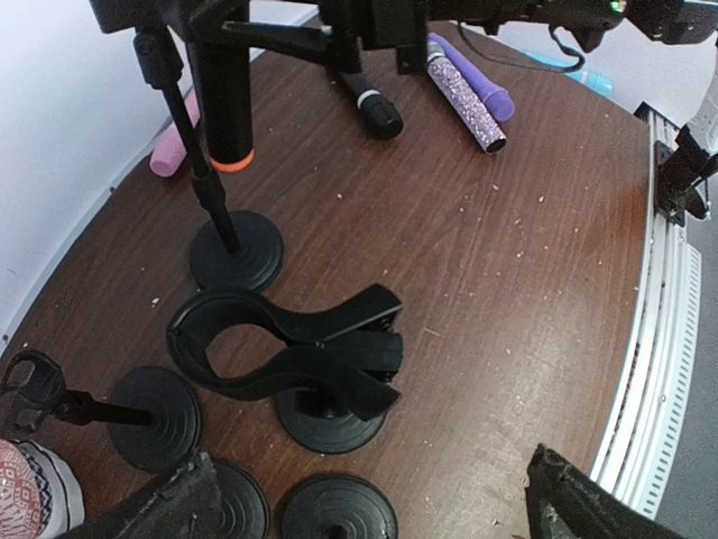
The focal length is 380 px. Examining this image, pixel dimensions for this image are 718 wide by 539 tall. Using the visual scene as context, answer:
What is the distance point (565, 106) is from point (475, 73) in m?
0.191

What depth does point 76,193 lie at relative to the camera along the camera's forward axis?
40.7 cm

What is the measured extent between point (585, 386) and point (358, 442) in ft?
0.864

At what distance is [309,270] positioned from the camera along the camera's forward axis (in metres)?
0.411

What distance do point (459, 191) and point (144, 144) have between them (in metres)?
0.467

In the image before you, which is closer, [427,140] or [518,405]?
[518,405]

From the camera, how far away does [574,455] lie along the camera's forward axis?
1.133 feet

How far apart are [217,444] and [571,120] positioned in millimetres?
701

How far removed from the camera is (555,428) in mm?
357

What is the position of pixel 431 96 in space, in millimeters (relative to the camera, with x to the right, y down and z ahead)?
(97, -288, 539)

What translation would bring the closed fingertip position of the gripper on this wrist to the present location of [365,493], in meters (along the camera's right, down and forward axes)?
(-0.005, 0.143, 0.219)

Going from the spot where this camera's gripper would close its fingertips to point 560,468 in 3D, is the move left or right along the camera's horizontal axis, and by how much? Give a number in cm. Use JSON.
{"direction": "right", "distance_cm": 4.6}

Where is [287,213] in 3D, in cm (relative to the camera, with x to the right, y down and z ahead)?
(-9.7, -7.9, 43.8)

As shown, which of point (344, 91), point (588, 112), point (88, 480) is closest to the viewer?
point (88, 480)

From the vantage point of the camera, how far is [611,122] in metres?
0.566

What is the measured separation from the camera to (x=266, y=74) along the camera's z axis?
54.3cm

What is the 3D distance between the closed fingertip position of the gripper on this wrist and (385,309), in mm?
70

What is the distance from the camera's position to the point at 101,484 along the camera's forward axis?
299 mm

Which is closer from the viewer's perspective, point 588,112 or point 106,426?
point 106,426

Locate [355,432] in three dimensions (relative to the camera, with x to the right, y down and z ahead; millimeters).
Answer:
(-13, 144, 340)

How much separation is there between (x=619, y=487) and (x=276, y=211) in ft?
1.729

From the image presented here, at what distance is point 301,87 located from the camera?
1.743 feet

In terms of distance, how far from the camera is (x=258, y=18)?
0.542m

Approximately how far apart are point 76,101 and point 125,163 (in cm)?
13.7

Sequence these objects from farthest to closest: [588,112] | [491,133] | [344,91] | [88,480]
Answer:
[588,112] → [344,91] → [491,133] → [88,480]

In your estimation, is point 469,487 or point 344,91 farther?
point 344,91

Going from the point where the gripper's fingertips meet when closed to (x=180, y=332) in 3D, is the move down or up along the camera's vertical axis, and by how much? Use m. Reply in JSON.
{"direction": "up", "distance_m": 0.031}
